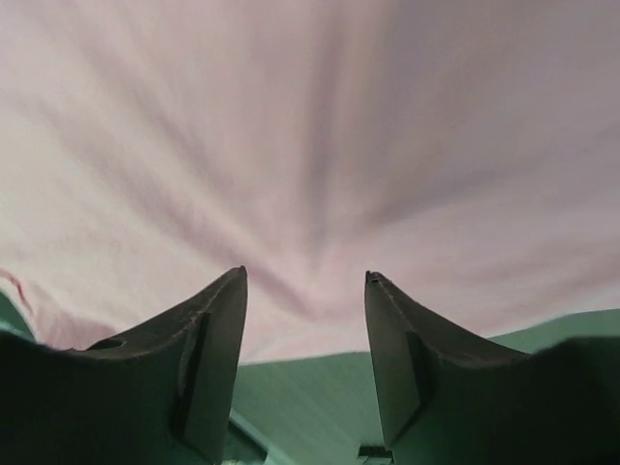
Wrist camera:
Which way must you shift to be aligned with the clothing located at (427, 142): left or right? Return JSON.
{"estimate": "right"}
